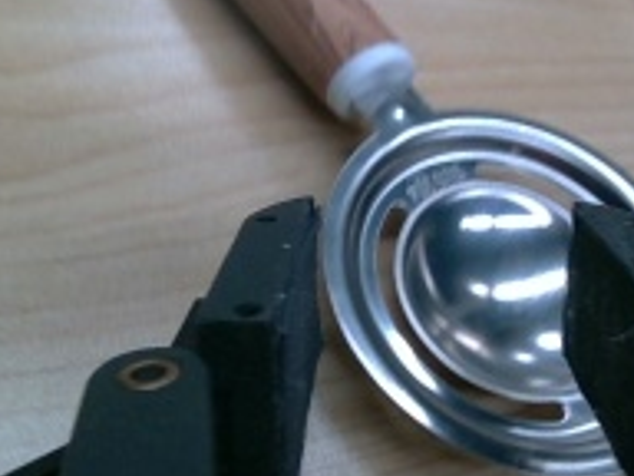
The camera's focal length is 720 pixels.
Now find how far the point at (x=480, y=348) is from the point at (x=272, y=414). I need it in centimetres. Answer in JSON.
Answer:
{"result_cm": 4.5}
So how far away from us is the point at (x=368, y=381) in this picture (centimetres)? Answer in JSON.
Answer:
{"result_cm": 10.7}
camera to the point at (x=582, y=266) distance pls
I need it in centimetres. Answer in JSON.
Answer:
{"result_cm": 9.4}
Range to the point at (x=54, y=421) (centimetres)? Answer in JSON.
Answer:
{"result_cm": 10.3}
Range to the point at (x=480, y=348) (centimetres)? Answer in JSON.
Answer:
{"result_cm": 10.8}
Given the point at (x=229, y=206) and the point at (x=496, y=34), return the one farther from the camera. Answer in JSON.
Answer:
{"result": "point at (x=496, y=34)"}
